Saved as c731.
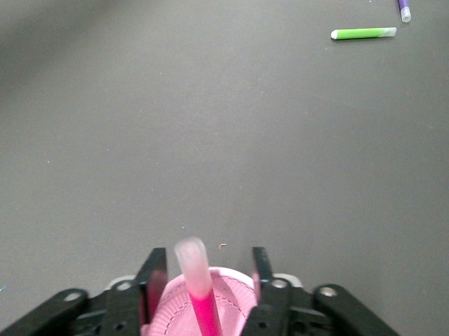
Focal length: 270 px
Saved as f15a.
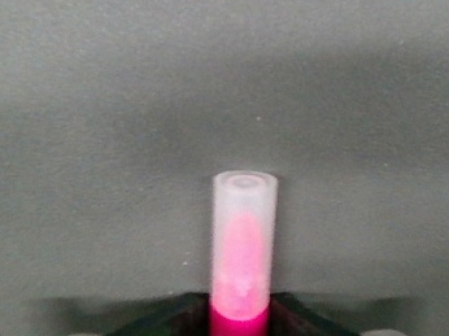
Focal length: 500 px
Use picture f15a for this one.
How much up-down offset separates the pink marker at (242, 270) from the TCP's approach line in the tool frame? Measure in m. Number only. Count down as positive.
-0.032

